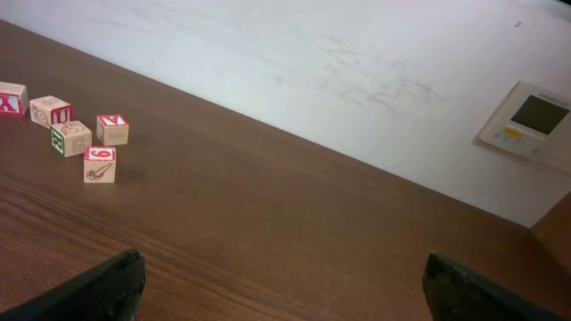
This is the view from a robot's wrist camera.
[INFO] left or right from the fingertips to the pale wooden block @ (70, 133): left
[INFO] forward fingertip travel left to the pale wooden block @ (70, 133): 24.1 cm
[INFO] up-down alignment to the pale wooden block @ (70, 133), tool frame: 3.9 cm down
